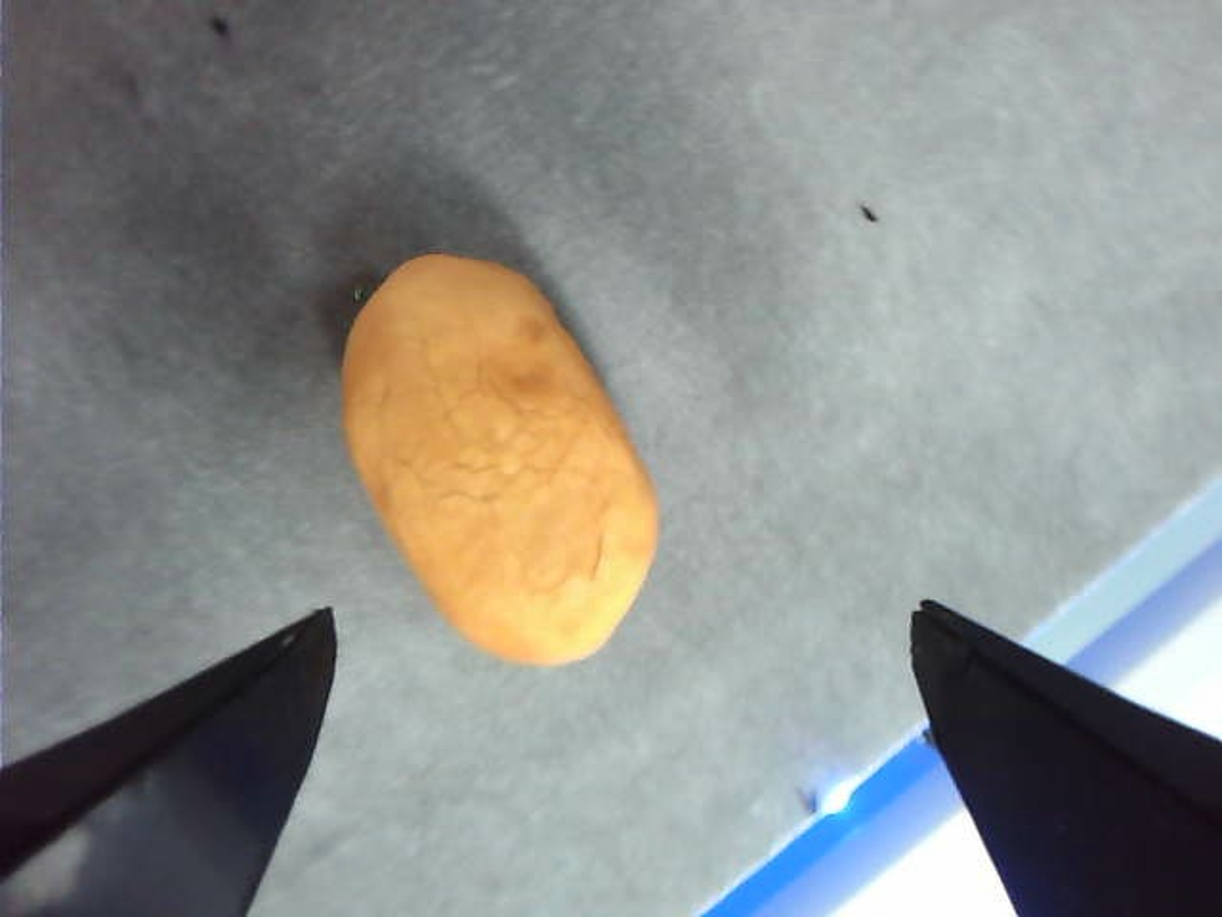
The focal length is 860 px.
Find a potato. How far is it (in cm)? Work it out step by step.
Pixel: (503, 472)
Opposite edges: (391, 273), (599, 647)
Size in the image = √((599 - 391)² + (647 - 273)²) = 428 px
Real size ≈ 9.1 cm
Depth = focal length × real size / size in the image = 860 × 9.1 / 428 = 18.3 cm
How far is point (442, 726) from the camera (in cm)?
22.9
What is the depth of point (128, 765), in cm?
8.6
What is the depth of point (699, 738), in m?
0.243
